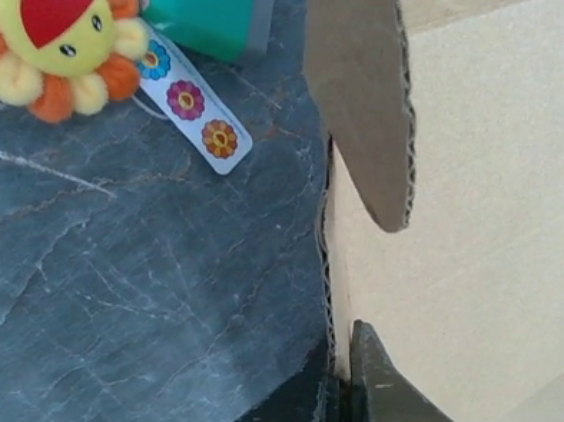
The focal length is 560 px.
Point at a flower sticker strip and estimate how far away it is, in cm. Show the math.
Location: (175, 85)
Endpoints: (146, 53), (240, 159)
Size in the image = sqrt((240 - 146)^2 + (159 - 53)^2) = 142 px
Actual size ≈ 5.8 cm
Depth = focal length * actual size / size in the image = 560 * 5.8 / 142 = 22.9 cm
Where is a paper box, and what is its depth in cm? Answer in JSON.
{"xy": [560, 99], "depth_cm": 18.8}
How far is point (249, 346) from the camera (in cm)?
26.3
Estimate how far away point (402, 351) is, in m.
0.201
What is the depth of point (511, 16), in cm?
16.0
